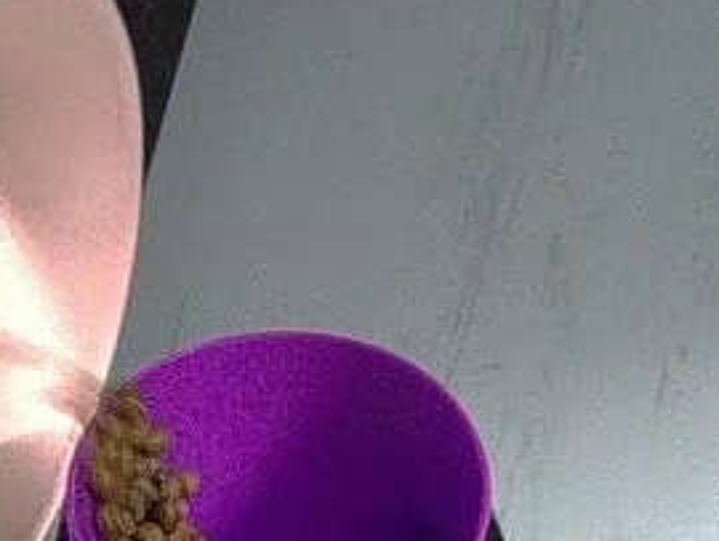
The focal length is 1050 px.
- How far off is the point at (363, 265) from whoever took this picture? Tell me briefly.
- The camera is separated from the point at (363, 265) by 0.756 m.
- How far is the point at (704, 353) from where the picture was taken? Tell me briefly.
- The point at (704, 353) sits 0.732 m from the camera.
- I need to know: is the point at (685, 523) over 0.3 m from the camera?
- yes
